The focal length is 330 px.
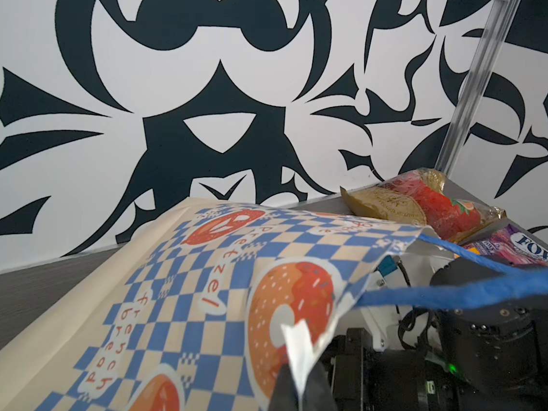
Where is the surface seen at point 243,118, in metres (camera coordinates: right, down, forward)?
(-0.048, -0.136, 0.545)

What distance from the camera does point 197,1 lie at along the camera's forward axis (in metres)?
0.431

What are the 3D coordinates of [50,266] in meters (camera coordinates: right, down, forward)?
(-0.308, 0.079, 0.478)

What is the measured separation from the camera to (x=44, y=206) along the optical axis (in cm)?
47.9

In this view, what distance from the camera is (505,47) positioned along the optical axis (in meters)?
0.665

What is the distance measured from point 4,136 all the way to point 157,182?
7.41 inches

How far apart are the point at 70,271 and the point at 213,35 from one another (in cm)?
36.6

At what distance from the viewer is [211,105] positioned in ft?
1.674

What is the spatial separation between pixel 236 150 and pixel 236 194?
8.3cm

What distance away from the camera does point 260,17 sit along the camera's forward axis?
0.475 m

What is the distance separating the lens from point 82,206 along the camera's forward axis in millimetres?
500

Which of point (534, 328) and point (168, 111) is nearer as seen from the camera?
point (534, 328)

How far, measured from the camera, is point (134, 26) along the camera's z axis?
41.7cm

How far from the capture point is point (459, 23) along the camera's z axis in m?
0.636

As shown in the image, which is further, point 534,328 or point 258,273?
point 534,328

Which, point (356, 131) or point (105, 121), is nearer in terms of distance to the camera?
point (105, 121)

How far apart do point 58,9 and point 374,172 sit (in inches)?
24.38

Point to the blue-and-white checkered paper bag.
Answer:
(148, 323)
